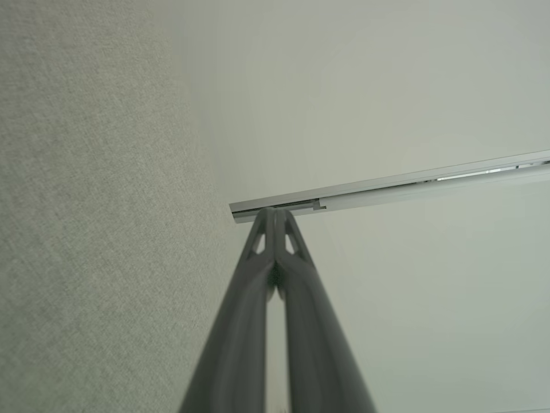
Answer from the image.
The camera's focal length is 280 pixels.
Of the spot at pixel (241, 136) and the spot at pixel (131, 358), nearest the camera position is the spot at pixel (131, 358).
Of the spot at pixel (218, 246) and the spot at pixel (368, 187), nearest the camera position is the spot at pixel (218, 246).
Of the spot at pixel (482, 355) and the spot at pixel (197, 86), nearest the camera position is the spot at pixel (197, 86).
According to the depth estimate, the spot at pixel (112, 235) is 19.1 centimeters from the camera.
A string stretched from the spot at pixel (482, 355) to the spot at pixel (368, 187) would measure 70.6 centimeters.
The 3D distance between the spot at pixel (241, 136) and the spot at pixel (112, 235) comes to 53.8 centimeters.
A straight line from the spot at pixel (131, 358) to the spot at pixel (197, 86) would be 60.5 centimeters long.
